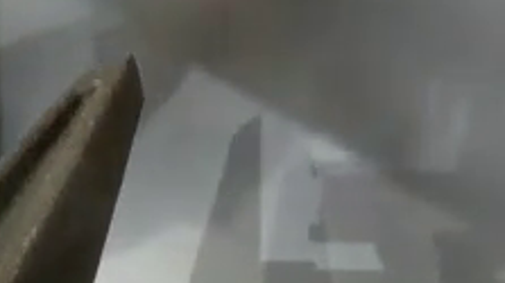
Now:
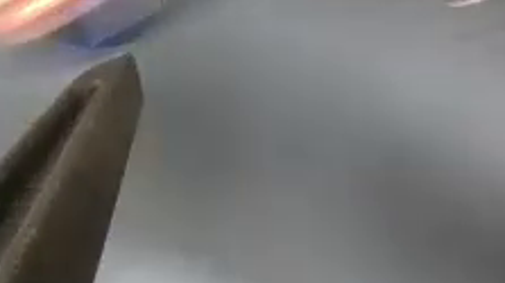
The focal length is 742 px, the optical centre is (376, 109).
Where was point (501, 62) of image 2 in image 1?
out of view
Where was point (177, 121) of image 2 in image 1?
out of view
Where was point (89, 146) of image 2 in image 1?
on the gripper
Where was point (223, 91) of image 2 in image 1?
out of view
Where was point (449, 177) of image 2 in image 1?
out of view
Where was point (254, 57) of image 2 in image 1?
out of view
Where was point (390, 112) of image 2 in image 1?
out of view
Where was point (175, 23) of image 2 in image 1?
out of view
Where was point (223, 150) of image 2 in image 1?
out of view
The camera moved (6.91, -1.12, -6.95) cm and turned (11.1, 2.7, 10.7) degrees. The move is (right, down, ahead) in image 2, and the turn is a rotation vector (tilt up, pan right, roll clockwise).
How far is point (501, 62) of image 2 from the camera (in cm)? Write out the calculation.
Match in image 1: out of view, so can't triangulate
Estimated depth ≈ 35.4 cm
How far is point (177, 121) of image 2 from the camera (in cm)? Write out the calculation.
Match in image 1: out of view, so can't triangulate
Estimated depth ≈ 34.9 cm
